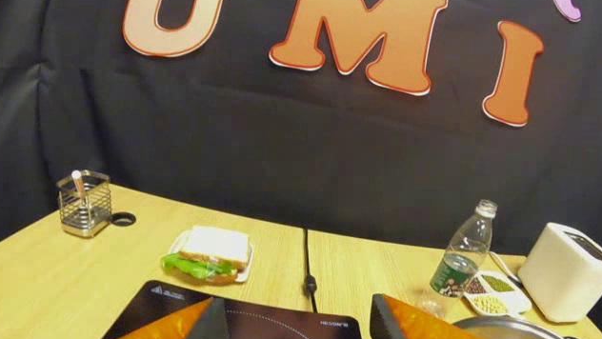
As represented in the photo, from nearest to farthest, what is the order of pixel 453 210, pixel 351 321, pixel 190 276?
pixel 351 321, pixel 190 276, pixel 453 210

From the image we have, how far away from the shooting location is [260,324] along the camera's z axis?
30.7 centimetres

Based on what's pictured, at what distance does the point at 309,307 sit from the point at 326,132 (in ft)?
1.296

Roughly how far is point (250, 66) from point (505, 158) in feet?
2.018

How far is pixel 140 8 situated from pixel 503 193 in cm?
101.8

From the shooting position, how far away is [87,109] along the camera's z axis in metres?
0.677

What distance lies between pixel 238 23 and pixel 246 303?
1.976ft

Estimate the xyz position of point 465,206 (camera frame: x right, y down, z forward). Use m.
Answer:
(0.382, 0.096, 0.628)

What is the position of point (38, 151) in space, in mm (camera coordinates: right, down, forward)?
(-704, -56, 591)

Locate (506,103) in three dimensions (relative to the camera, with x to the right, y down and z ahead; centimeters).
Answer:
(46.1, -16.8, 55.4)

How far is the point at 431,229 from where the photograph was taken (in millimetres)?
660

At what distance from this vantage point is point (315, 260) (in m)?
0.541

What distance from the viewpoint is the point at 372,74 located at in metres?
0.586

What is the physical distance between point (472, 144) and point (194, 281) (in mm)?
622

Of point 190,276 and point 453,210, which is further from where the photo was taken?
point 453,210

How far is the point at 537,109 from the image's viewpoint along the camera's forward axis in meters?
0.541

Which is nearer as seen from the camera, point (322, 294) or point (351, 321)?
point (351, 321)

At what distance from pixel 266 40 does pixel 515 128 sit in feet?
1.966

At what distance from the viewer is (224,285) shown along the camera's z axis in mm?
419

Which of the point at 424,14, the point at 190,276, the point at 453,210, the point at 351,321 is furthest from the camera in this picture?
the point at 453,210

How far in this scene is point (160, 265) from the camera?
42.6cm

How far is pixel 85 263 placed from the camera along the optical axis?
1.204 ft

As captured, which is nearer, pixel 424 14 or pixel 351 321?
pixel 351 321
